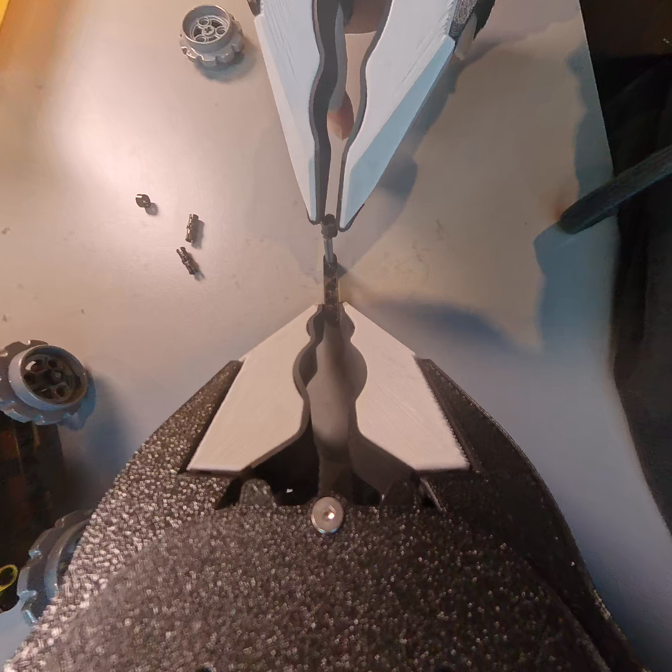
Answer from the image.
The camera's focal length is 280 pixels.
Q1. Which is nearer to the camera, would you say: the spot at pixel 164,109 or the spot at pixel 262,311?
A1. The spot at pixel 262,311.

Q2. Along the viewing direction, how far away is the spot at pixel 37,159 in m? Round it.
A2. 0.18 meters.

Q3. Compute the depth of the spot at pixel 242,386 in camera coordinates. Report lengths in m. Round it.
A3. 0.09 meters.

